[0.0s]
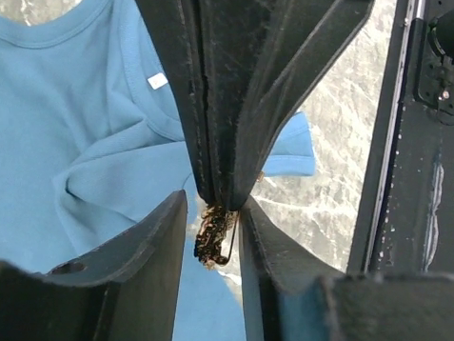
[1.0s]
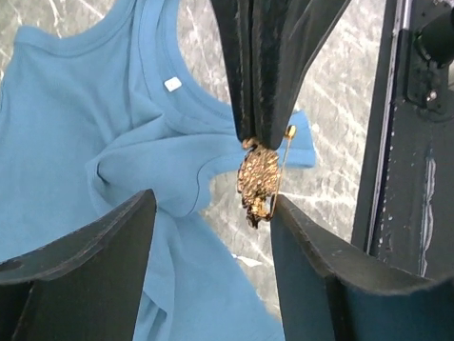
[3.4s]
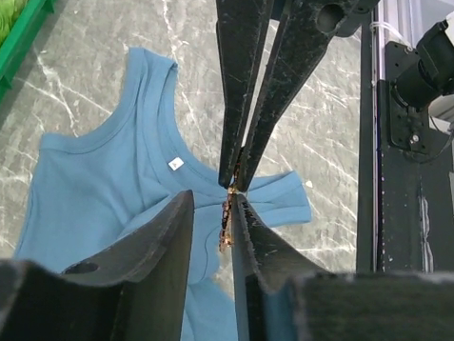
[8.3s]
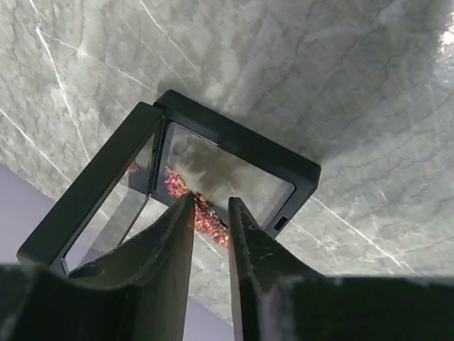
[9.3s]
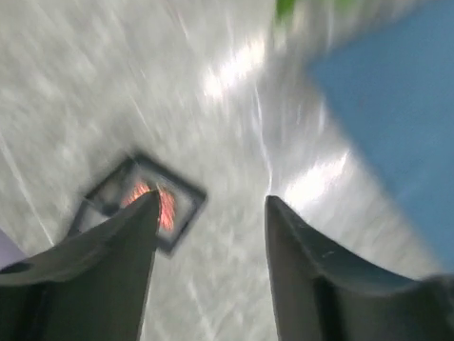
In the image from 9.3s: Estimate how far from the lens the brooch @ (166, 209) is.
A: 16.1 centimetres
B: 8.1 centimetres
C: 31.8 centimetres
C
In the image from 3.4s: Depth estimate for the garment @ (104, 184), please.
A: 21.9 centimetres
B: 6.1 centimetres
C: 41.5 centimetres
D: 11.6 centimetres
C
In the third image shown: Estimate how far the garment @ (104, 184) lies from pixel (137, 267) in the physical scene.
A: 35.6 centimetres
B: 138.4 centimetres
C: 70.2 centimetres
A
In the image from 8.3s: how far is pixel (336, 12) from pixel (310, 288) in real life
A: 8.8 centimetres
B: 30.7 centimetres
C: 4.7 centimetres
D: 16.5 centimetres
A
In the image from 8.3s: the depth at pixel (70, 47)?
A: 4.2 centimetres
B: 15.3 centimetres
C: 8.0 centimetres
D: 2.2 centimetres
B
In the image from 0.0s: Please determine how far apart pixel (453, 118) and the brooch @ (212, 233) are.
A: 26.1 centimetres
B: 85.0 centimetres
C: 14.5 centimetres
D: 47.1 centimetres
D
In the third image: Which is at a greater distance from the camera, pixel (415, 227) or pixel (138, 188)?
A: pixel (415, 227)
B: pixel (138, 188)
A
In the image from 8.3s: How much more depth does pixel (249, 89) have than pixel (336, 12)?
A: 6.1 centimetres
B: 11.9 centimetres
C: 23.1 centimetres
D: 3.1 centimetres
D
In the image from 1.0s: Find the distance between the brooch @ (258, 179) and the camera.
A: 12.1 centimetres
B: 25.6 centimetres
A
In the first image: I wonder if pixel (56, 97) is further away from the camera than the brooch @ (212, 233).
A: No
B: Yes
B
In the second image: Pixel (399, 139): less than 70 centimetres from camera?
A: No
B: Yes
B
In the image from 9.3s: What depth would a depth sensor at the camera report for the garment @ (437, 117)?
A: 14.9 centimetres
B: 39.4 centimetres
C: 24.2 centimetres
C
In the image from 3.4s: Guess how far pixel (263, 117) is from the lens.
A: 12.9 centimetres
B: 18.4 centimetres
A
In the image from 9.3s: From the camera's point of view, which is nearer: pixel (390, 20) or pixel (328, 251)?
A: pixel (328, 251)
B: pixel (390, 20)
A
